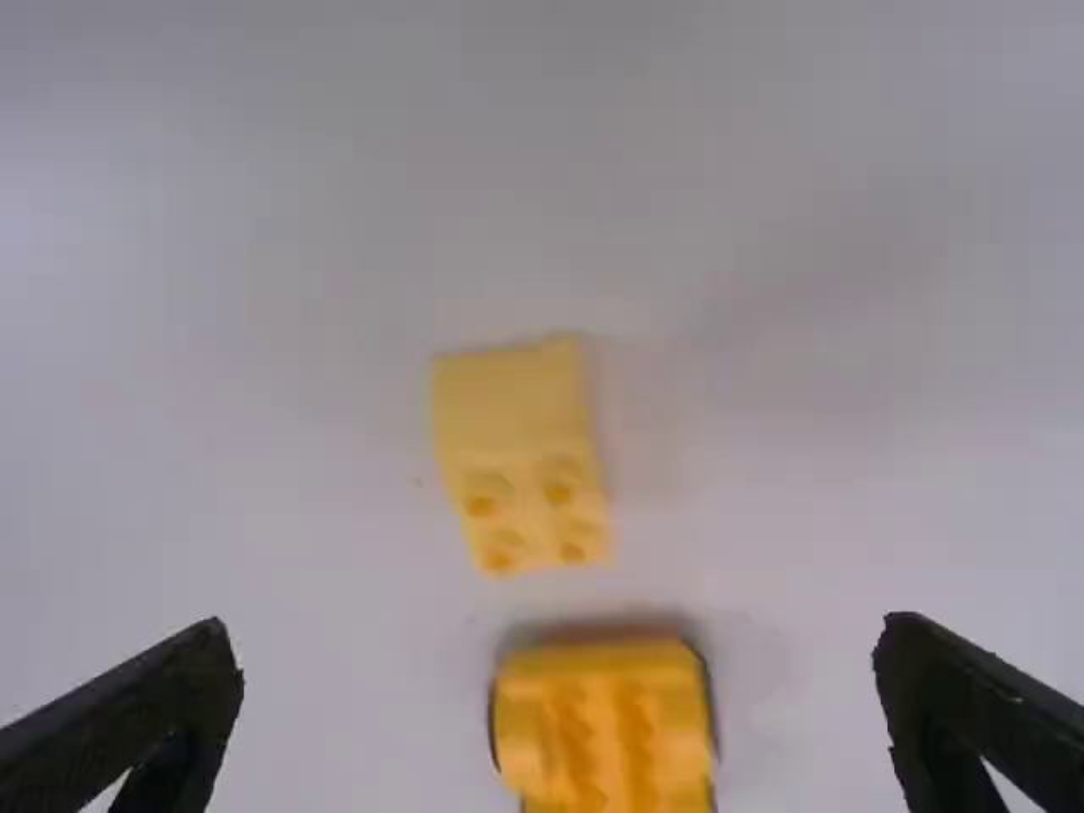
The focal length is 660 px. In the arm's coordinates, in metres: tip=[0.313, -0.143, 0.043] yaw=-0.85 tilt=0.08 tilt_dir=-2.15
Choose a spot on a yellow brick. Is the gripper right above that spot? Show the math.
Yellow brick: pixel (517, 449)
Spot straight below the gripper: (554, 458)
Error right in the picture ≈ -0.008 m
Error up in the picture ≈ 0.002 m
Picture right, in the arm's axes = (cos(yaw), sin(yaw)) = (cos(-0.85), sin(-0.85)) = (0.660, -0.751)
Picture up, in the arm's axes = (-sin(yaw), cos(yaw)) = (0.751, 0.660)
Move = error right * picture right + error up * picture up = -0.008 * (0.660, -0.751) + 0.002 * (0.751, 0.660) = (-0.004, 0.007) m
Target = tip + move = (0.313, -0.143) + (-0.004, 0.007) = (0.309, -0.136) m
Length of the move = sqrt((-0.004)^2 + 0.007^2) = 0.008 m
Lined up (within 0.02 m)? 0.008 < 0.02, so yes
